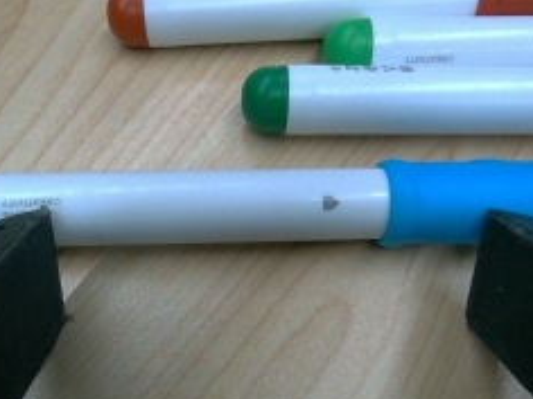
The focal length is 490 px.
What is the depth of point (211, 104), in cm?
12.0
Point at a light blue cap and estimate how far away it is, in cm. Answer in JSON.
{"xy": [443, 192], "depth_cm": 9.3}
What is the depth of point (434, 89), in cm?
10.3
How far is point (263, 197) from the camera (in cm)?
9.3
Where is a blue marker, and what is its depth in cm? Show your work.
Position in the image: (400, 201)
Opposite edges: (275, 170), (275, 240)
Size in the image = 240 - 170 = 70 px
Actual size ≈ 1.4 cm
Distance from the camera = focal length × actual size / size in the image = 490 × 1.4 / 70 = 9.8 cm
